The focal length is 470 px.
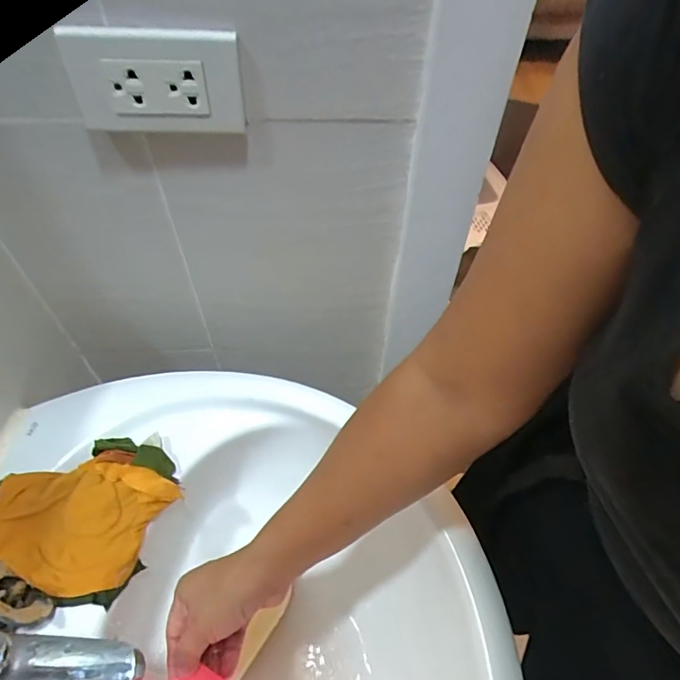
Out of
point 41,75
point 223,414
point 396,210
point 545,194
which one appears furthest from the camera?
point 223,414

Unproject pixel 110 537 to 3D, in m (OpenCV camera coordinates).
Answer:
(-0.197, 0.169, 0.404)

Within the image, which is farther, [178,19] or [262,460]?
[262,460]

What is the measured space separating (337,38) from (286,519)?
347mm

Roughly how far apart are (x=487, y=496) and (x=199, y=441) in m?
0.28

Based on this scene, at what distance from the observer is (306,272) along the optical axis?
0.50 meters

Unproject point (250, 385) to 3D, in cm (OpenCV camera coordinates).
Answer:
(-9.6, 4.9, 50.5)

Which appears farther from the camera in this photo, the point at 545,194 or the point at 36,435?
the point at 36,435

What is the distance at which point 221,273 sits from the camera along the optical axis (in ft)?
1.60

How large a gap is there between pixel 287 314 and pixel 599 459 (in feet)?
1.31

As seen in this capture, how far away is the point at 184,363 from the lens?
619mm

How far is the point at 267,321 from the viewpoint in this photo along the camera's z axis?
0.56 metres

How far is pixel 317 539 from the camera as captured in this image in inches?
13.89

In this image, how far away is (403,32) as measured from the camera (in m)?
0.32

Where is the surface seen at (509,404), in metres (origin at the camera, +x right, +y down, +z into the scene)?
(0.101, 0.039, 0.282)

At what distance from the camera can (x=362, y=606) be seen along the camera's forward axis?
0.48 metres

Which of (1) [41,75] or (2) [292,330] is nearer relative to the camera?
(1) [41,75]

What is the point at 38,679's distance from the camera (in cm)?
30.1

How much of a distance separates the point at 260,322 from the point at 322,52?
0.984 ft

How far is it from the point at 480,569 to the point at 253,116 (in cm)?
41.8

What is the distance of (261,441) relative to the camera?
0.50 metres

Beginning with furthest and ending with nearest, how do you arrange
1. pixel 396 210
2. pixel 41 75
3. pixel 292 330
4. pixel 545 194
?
pixel 292 330
pixel 396 210
pixel 41 75
pixel 545 194

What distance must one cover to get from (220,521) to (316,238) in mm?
329
